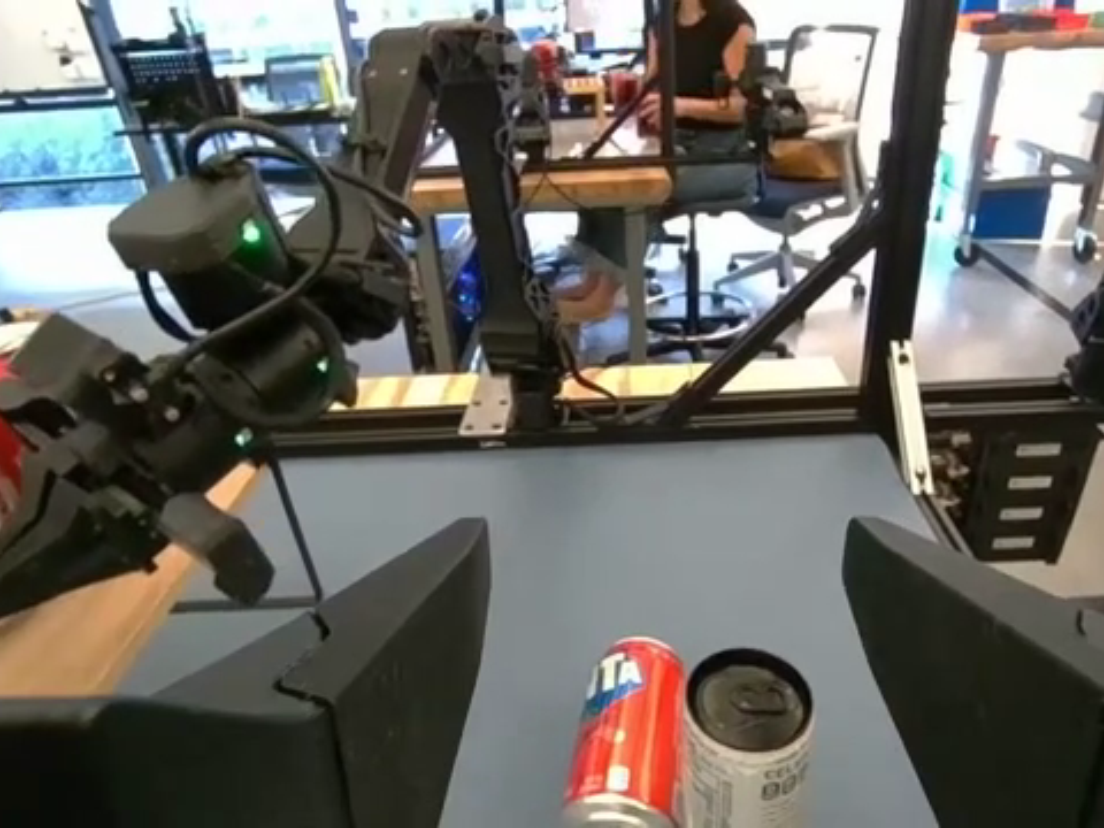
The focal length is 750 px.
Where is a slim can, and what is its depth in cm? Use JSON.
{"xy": [746, 711], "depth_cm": 30.8}
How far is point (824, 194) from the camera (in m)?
2.138
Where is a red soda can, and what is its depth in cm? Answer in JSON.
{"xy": [624, 760], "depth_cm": 38.4}
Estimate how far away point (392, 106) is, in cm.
48.0
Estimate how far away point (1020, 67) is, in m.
3.192
